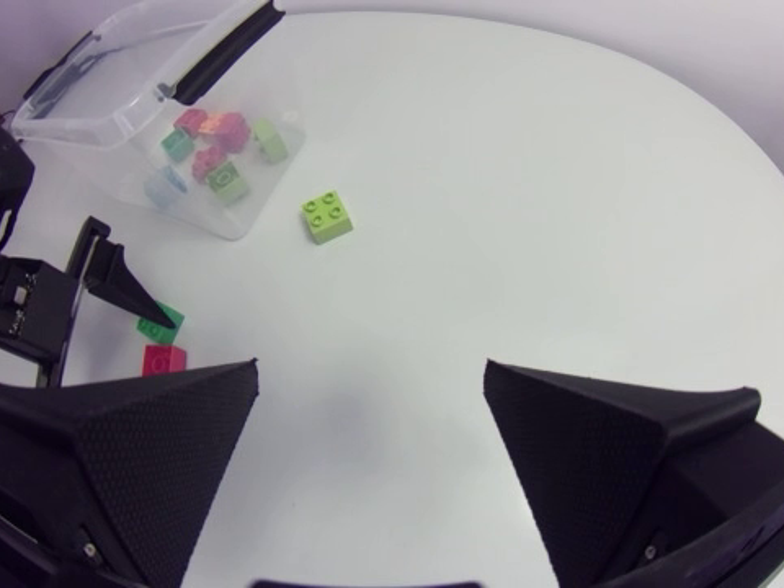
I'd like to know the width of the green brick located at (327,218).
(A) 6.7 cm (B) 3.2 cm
B
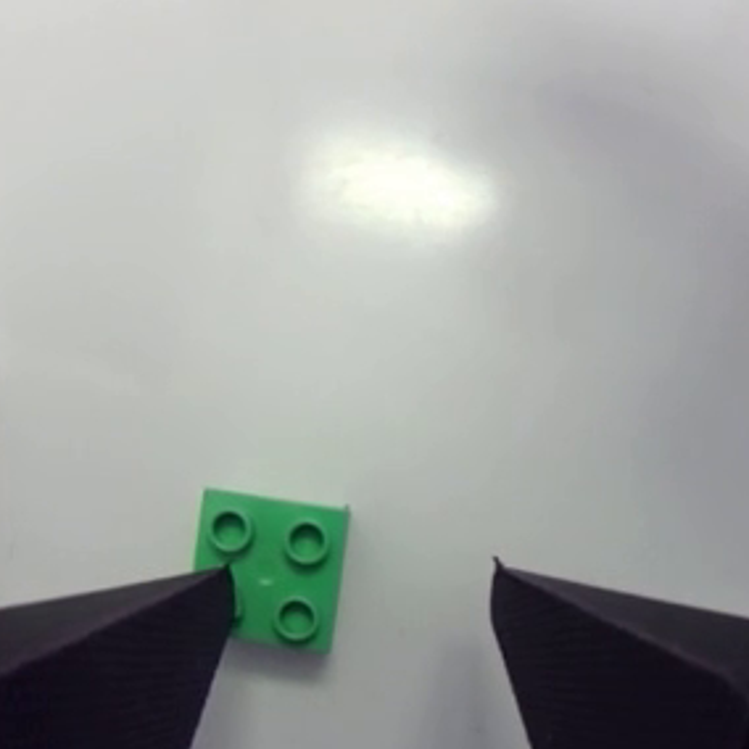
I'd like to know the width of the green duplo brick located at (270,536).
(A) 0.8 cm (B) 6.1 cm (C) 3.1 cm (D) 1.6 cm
C
